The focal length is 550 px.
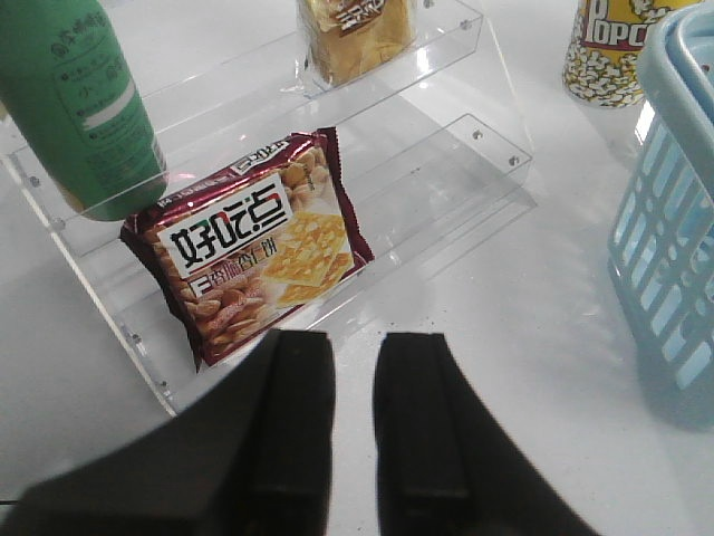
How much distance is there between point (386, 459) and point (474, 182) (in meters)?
0.437

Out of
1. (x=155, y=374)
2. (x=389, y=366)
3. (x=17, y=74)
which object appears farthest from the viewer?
(x=155, y=374)

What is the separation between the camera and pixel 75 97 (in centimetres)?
27.2

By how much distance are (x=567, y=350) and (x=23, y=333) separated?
0.397 meters

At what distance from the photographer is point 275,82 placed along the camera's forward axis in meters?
0.588

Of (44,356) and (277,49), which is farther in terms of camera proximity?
(277,49)

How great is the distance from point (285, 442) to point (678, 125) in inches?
10.76

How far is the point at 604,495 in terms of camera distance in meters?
0.334

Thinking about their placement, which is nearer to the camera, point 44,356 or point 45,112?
point 45,112

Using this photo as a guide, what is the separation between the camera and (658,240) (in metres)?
0.348

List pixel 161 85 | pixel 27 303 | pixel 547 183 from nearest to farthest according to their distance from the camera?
pixel 27 303, pixel 547 183, pixel 161 85

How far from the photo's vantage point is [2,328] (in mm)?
412

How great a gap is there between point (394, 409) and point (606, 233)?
1.380 feet

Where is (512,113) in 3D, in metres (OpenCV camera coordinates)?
(0.156, -0.131, 0.553)

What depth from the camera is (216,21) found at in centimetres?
66.5

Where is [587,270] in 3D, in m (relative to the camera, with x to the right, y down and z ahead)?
(0.181, 0.022, 0.434)

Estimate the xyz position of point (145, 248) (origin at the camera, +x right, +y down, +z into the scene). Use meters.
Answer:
(-0.119, 0.003, 0.308)

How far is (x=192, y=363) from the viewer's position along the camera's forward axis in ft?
1.272

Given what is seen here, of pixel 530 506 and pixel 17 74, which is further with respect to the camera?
pixel 17 74

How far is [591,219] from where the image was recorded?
0.465 m

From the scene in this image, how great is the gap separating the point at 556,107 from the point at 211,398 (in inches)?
21.40

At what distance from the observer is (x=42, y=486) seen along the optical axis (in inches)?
2.50

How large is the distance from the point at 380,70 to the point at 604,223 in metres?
0.228
